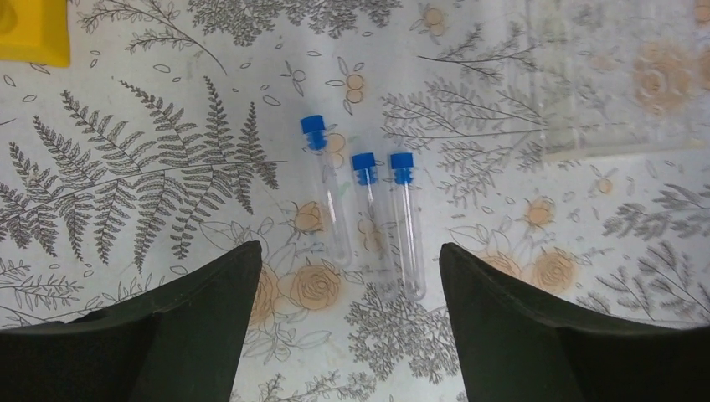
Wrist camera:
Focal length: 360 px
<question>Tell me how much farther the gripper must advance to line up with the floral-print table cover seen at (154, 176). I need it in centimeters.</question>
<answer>5.4 cm</answer>
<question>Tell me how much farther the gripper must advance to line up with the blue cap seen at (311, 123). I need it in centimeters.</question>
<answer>7.7 cm</answer>
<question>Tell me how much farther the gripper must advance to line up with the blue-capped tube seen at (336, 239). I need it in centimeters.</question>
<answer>3.6 cm</answer>
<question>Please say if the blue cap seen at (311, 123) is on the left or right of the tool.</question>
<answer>left</answer>
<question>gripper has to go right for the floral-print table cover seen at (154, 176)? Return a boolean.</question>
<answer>false</answer>
